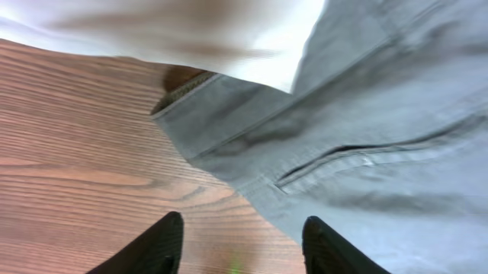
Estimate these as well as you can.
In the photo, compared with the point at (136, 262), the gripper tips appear higher.
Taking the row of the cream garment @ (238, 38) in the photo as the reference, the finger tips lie below it.
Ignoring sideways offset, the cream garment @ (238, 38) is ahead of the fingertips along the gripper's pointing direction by 4 cm.
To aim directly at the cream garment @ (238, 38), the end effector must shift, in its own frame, up.
